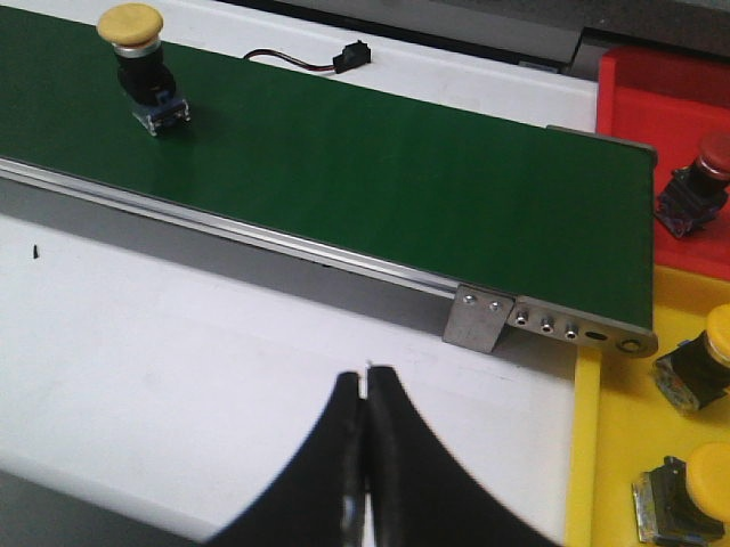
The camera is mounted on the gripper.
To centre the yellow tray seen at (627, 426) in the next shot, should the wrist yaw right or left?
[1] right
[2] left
1
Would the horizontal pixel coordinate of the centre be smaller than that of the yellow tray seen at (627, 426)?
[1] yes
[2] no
1
